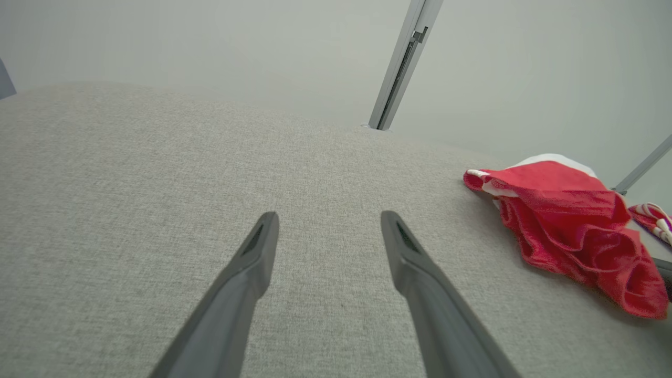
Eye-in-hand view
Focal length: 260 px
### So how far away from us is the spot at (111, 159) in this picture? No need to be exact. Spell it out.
two hundred six millimetres

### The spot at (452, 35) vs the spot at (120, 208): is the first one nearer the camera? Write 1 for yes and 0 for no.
0

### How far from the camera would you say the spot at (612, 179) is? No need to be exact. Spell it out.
nine hundred forty-one millimetres

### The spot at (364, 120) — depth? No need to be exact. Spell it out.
seven hundred forty-three millimetres

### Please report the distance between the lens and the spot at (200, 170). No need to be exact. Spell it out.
two hundred eighteen millimetres

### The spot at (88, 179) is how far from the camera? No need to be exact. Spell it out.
one hundred eighty-four millimetres

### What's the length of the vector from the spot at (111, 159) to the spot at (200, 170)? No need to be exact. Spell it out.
seventy-two millimetres

